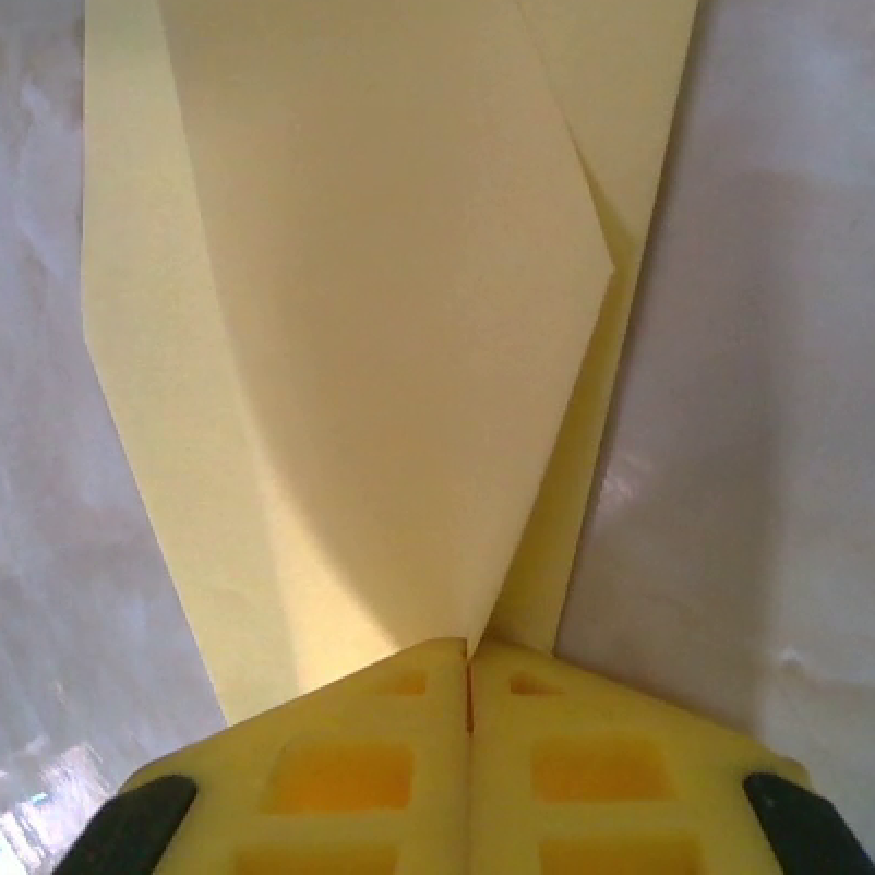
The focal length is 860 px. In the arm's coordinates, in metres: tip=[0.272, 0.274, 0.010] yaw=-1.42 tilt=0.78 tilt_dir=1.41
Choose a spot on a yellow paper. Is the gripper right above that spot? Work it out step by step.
Yellow paper: at (345, 265)
Where the gripper would land: (476, 678)
Error right in the image ≈ -0.018 m
Error up in the image ≈ 0.044 m
Image right, in the arm's axes = (cos(yaw), sin(yaw)) = (cos(-1.42), sin(-1.42)) = (0.150, -0.989)
Image up, in the arm's axes = (-sin(yaw), cos(yaw)) = (0.989, 0.150)
Move = error right * image right + error up * image up = -0.018 * (0.150, -0.989) + 0.044 * (0.989, 0.150) = (0.041, 0.024) m
Target = tip + move = (0.272, 0.274) + (0.041, 0.024) = (0.313, 0.298) m
Distance to move = sqrt(0.041^2 + 0.024^2) = 0.048 m
Lined up (within 0.02 m)? 0.048 >= 0.02, so no
